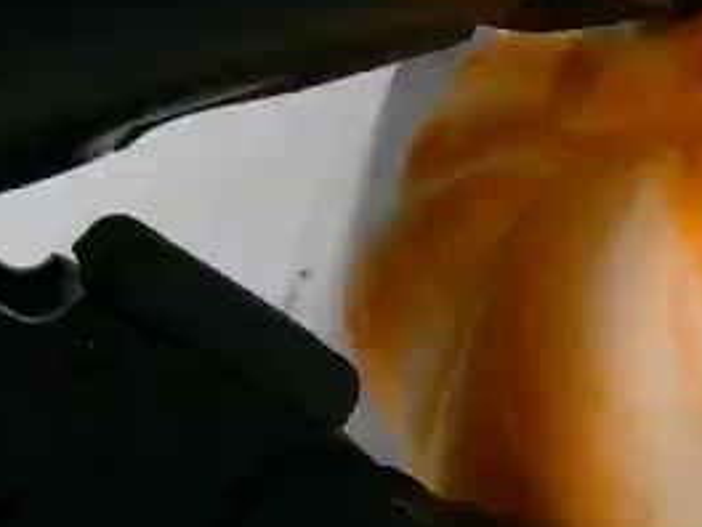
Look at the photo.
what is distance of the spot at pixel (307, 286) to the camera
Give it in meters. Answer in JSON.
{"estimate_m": 0.218}
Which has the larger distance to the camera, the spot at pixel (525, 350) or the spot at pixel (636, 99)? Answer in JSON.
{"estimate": "spot at pixel (636, 99)"}
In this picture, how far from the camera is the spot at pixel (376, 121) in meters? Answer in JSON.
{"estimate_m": 0.227}
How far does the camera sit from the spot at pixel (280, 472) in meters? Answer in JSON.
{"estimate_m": 0.093}
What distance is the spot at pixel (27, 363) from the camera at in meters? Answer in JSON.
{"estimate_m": 0.085}
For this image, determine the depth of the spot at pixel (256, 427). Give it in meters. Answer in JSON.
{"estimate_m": 0.092}
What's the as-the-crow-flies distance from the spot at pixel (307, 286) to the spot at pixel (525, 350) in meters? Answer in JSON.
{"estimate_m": 0.105}
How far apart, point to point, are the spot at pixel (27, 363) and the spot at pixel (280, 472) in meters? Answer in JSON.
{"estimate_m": 0.022}
